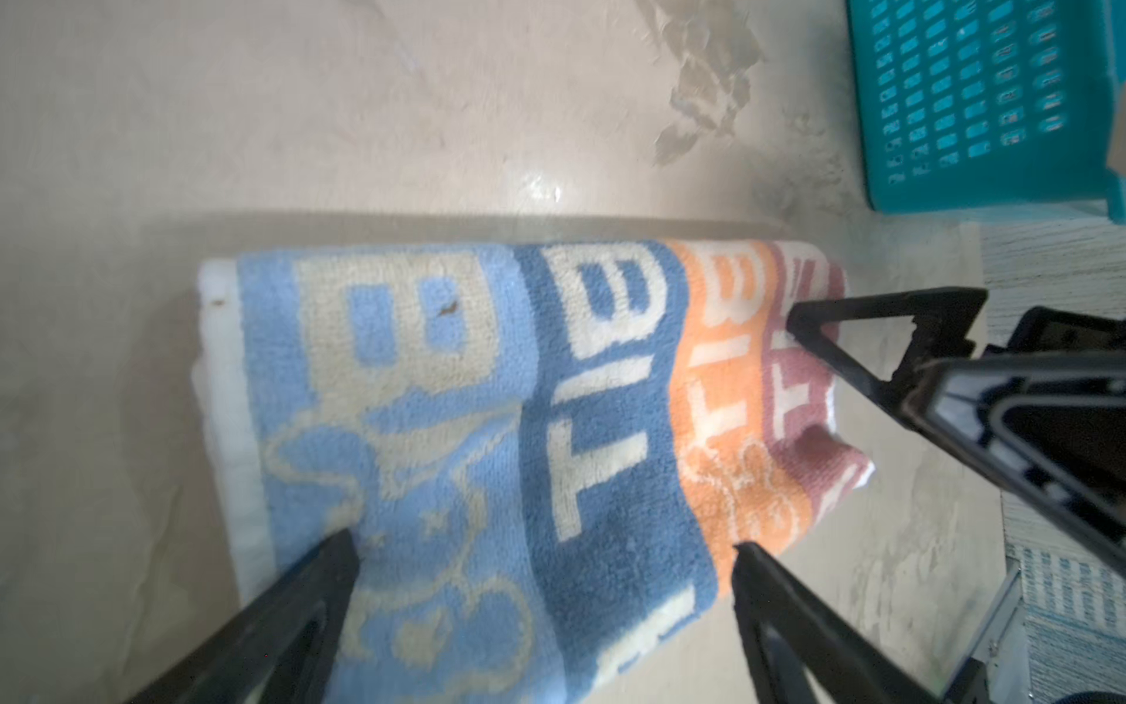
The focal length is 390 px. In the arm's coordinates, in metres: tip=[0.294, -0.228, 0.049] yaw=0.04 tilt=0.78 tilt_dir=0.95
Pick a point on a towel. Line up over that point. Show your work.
Towel: pixel (553, 419)
Where the gripper would land: (506, 545)
Offset right in the image: about 0.014 m
Offset up in the image: about 0.031 m
Image right, in the arm's axes = (cos(yaw), sin(yaw)) = (cos(0.04), sin(0.04)) = (0.999, 0.040)
Image up, in the arm's axes = (-sin(yaw), cos(yaw)) = (-0.040, 0.999)
Move = offset right * image right + offset up * image up = 0.014 * (0.999, 0.040) + 0.031 * (-0.040, 0.999) = (0.013, 0.032) m
Target = tip + move = (0.294, -0.228) + (0.013, 0.032) = (0.307, -0.196) m
Length of the move = sqrt(0.013^2 + 0.032^2) = 0.035 m
Already lined up (within 0.02 m)? 0.035 >= 0.02, so no
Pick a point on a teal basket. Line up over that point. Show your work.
Teal basket: pixel (987, 84)
Where the gripper would land: (506, 545)
Offset right in the image: about 0.264 m
Offset up in the image: about 0.196 m
Image right, in the arm's axes = (cos(yaw), sin(yaw)) = (cos(0.04), sin(0.04)) = (0.999, 0.040)
Image up, in the arm's axes = (-sin(yaw), cos(yaw)) = (-0.040, 0.999)
Move = offset right * image right + offset up * image up = 0.264 * (0.999, 0.040) + 0.196 * (-0.040, 0.999) = (0.256, 0.206) m
Target = tip + move = (0.294, -0.228) + (0.256, 0.206) = (0.550, -0.022) m
Length of the move = sqrt(0.256^2 + 0.206^2) = 0.329 m
Already lined up (within 0.02 m)? 0.329 >= 0.02, so no
